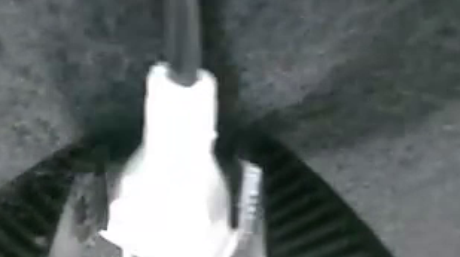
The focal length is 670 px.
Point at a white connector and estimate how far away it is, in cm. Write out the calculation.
Pixel: (168, 219)
Edges: (127, 166), (230, 196)
Size in the image = √((230 − 127)² + (196 − 166)²) = 107 px
Real size ≈ 1.8 cm
Depth = focal length × real size ÷ size in the image = 670 × 1.8 ÷ 107 = 11.3 cm
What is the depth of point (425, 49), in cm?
9.7
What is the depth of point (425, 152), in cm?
11.8
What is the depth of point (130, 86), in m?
0.10
